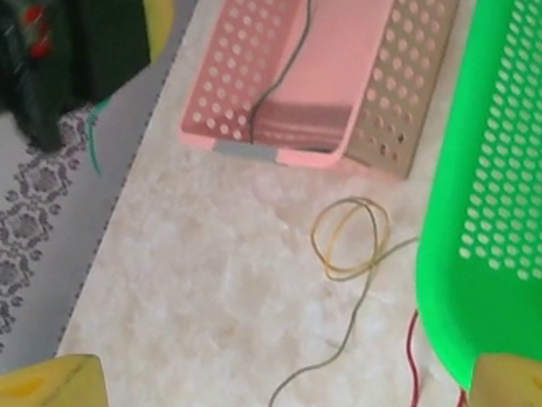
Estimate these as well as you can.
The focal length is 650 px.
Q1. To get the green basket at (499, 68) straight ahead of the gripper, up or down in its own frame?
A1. Down.

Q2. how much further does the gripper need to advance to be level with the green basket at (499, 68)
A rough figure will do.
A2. Approximately 27 cm.

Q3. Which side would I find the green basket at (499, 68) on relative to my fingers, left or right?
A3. right

